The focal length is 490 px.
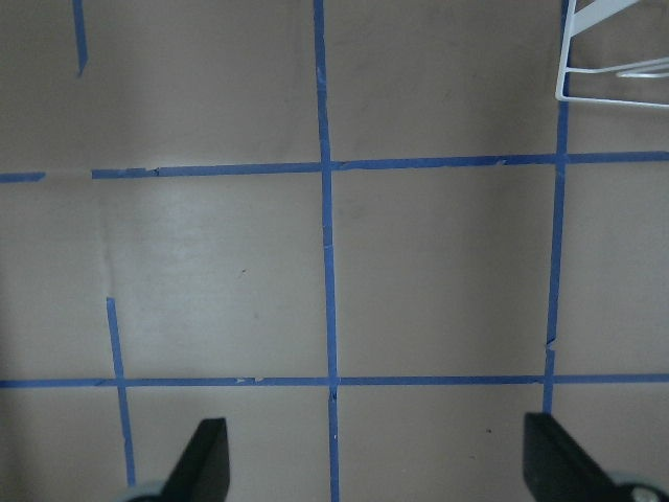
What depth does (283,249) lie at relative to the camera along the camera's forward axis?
0.522 m

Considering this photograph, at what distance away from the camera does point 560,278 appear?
0.513 m

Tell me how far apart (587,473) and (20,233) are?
590 millimetres

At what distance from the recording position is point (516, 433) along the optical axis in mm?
549

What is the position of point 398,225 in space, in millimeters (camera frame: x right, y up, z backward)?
(65, 27, -511)

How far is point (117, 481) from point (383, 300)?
1.288ft

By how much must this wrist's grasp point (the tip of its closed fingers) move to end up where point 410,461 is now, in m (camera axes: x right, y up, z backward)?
(0.073, -0.186, -0.402)

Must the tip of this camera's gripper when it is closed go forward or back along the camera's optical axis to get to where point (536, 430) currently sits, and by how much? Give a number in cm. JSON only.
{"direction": "back", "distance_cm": 2.6}

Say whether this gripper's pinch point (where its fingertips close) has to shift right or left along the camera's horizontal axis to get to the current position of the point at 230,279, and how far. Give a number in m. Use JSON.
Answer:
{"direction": "left", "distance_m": 0.128}

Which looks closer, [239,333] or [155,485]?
[239,333]

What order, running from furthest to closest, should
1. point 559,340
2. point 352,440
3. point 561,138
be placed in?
1. point 352,440
2. point 559,340
3. point 561,138

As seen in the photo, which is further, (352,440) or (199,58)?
(352,440)

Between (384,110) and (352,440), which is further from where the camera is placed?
(352,440)

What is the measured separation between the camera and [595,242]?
0.504 m

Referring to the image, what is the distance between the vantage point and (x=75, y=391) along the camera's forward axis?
566mm

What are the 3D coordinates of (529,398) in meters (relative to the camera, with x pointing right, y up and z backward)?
(0.214, -0.164, -0.540)

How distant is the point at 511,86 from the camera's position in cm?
47.9

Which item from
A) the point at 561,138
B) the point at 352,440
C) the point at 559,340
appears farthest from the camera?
the point at 352,440

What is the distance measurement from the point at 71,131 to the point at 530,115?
472 millimetres

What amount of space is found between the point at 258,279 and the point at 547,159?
32.5 centimetres

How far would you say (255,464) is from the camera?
1.880 feet

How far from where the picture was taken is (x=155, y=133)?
1.660 ft

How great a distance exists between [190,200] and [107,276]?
13.0 centimetres

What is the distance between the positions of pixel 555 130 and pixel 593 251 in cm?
13.2

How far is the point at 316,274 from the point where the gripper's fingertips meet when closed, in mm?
368

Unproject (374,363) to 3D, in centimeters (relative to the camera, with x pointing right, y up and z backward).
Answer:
(4.2, -12.5, -54.2)

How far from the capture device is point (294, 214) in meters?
0.515
